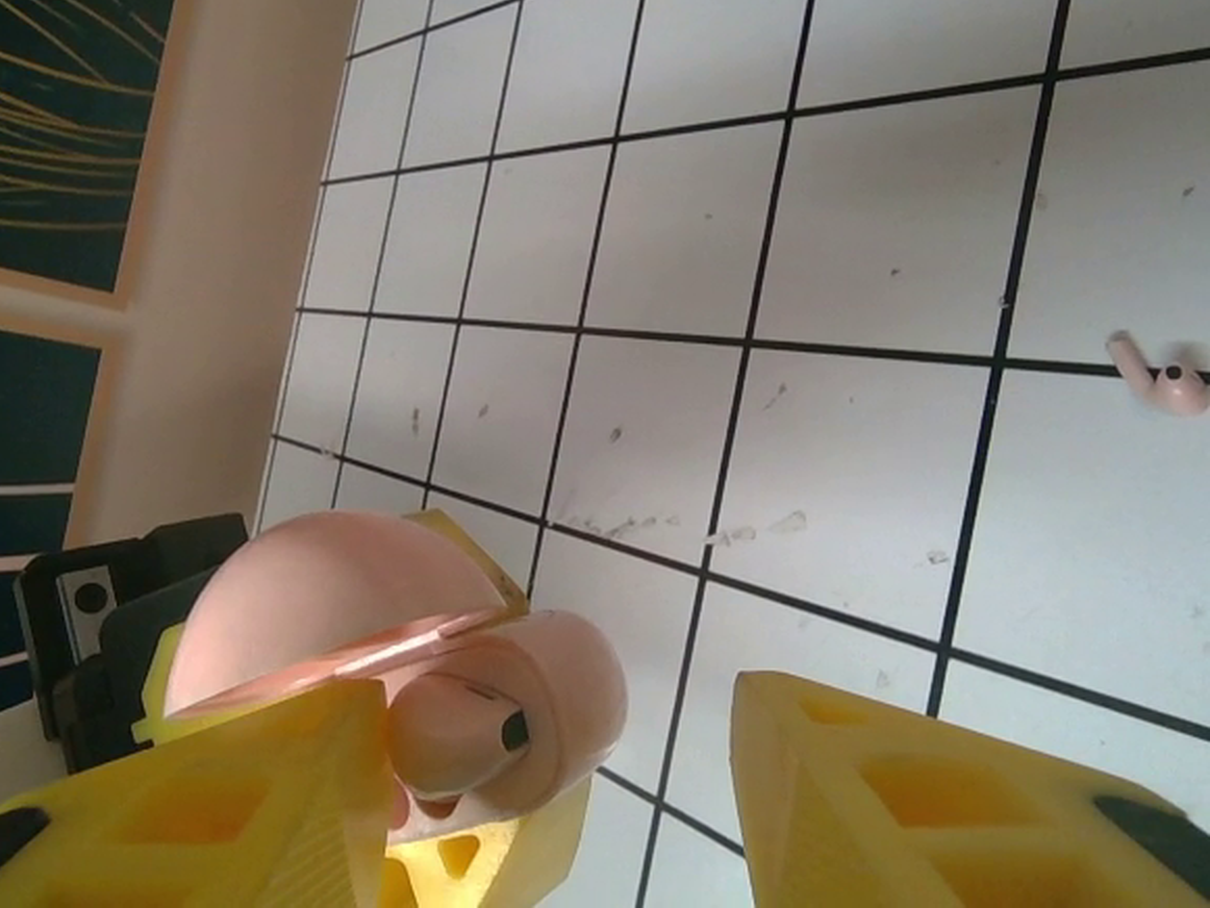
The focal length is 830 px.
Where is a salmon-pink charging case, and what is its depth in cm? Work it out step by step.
Location: (338, 594)
Edges: (213, 575), (580, 780)
Size in the image = √((580 - 213)² + (780 - 575)²) = 420 px
Actual size ≈ 4.7 cm
Depth = focal length × actual size / size in the image = 830 × 4.7 / 420 = 9.3 cm
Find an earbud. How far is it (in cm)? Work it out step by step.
Location: (457, 732)
Edges: (392, 764), (508, 698)
Size in the image = √((508 - 392)² + (764 - 698)²) = 133 px
Actual size ≈ 1.4 cm
Depth = focal length × actual size / size in the image = 830 × 1.4 / 133 = 8.7 cm
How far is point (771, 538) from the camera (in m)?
0.330
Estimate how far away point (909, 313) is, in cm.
30.4
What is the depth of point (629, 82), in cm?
42.2
